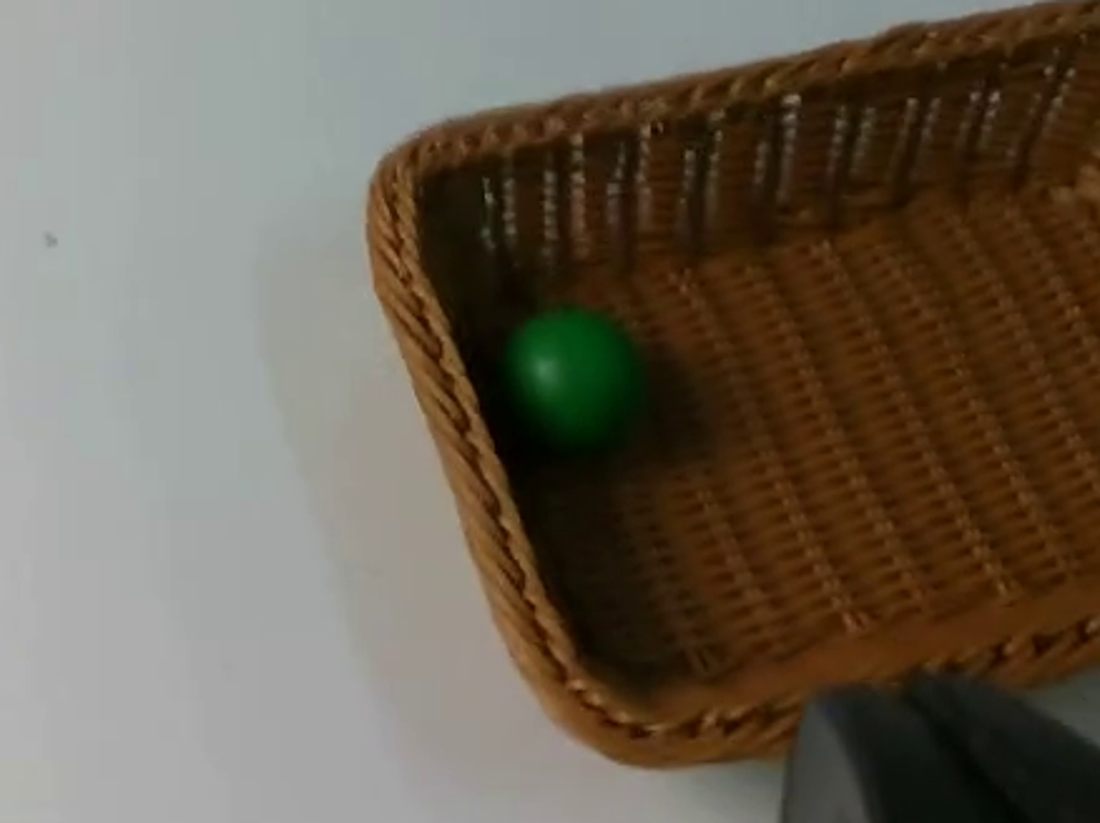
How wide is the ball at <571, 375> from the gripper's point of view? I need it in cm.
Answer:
4.0
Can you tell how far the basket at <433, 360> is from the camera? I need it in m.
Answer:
0.428
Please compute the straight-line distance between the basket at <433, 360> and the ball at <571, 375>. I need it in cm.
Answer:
4.7
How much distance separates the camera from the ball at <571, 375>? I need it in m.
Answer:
0.450
